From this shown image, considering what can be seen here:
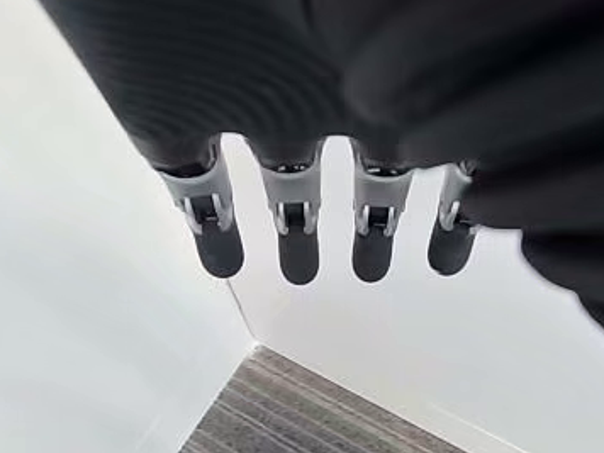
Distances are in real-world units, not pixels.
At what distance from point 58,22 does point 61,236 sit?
33.1 cm

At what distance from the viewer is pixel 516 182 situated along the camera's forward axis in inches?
2.62

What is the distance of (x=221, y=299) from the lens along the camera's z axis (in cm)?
60.2

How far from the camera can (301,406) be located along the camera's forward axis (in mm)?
632

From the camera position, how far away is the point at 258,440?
62.3cm

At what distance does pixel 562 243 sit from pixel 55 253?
0.372 m

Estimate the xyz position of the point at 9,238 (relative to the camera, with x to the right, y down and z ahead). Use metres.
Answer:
(-0.178, 0.009, 0.340)

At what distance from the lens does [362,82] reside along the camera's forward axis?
0.224 ft

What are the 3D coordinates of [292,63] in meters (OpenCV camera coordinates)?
(-0.001, -0.021, 0.072)

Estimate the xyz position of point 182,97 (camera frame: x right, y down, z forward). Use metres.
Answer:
(-0.018, -0.019, 0.083)

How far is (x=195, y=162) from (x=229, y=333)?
0.552 meters

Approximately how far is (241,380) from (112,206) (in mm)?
345

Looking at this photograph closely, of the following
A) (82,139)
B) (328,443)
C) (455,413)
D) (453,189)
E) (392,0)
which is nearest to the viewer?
(392,0)

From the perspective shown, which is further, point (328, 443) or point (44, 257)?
point (328, 443)

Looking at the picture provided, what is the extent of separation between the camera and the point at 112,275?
0.439m

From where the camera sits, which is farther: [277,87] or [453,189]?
[453,189]

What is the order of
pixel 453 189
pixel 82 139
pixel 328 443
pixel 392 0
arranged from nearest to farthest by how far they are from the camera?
pixel 392 0
pixel 453 189
pixel 82 139
pixel 328 443

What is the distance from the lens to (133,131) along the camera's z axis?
0.315 ft

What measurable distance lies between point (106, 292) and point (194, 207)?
1.098 feet

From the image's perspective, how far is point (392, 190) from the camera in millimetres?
142

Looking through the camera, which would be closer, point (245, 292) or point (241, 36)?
point (241, 36)

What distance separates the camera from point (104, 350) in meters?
0.470

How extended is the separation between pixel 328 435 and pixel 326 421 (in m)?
0.016
